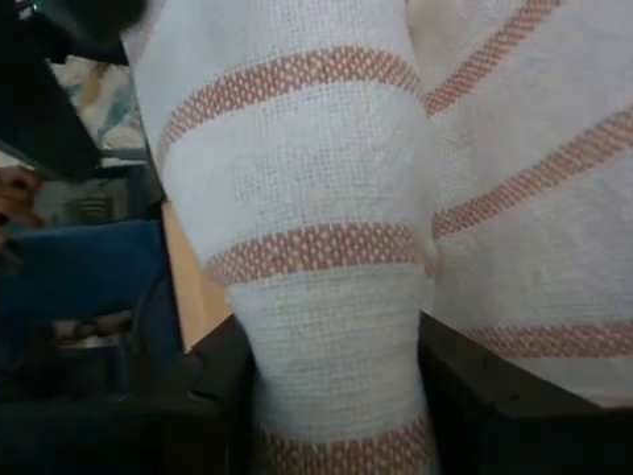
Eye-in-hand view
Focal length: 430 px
Operator: Depth to the spot at (230, 360), please. Report lengths in m. Round it. Use a full sentence.
Robot: The camera sees the spot at (230, 360) at a depth of 0.07 meters.
Operator: Which has the lower depth value, the spot at (505, 162) or the spot at (629, 94)? Use a full sentence.
Robot: The spot at (505, 162) and the spot at (629, 94) differ in depth, and the closer of them is the spot at (629, 94).
Operator: i need the depth for the spot at (368, 139)
Report lengths in m. Round it. Use a full sentence.
Robot: The camera sees the spot at (368, 139) at a depth of 0.08 meters.
Operator: How far from the camera would you say the spot at (355, 388) is in m? Round it. Use a full sentence.
Robot: The camera is separated from the spot at (355, 388) by 0.07 meters.
Operator: Is the spot at (569, 232) in excess of 0.06 meters from the lens?
Robot: yes
Operator: Tell me the distance from the viewpoint to the spot at (306, 73). Report lengths in m. Round it. Use a full sentence.
Robot: The spot at (306, 73) lies at roughly 0.08 meters from the camera.
Operator: How far is the spot at (230, 360) to the spot at (355, 388) in m? Round it. Use a full sentence.
Robot: Between the spot at (230, 360) and the spot at (355, 388), the distance is 0.02 meters.
Operator: Compute the norm of the vector from the spot at (505, 162) to the spot at (629, 94). Report lengths in m. Round it. Use a full sentence.
Robot: As the crow flies, the spot at (505, 162) to the spot at (629, 94) is 0.03 meters.
